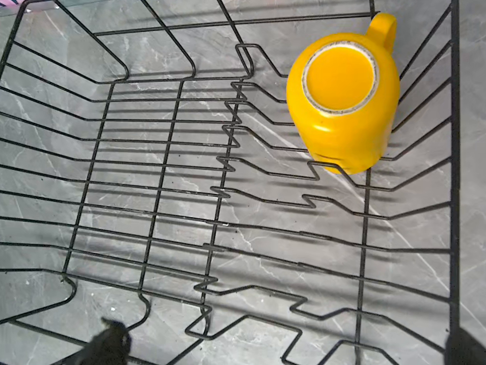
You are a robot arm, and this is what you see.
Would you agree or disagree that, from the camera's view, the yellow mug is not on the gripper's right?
disagree

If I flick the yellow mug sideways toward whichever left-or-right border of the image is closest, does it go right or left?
right

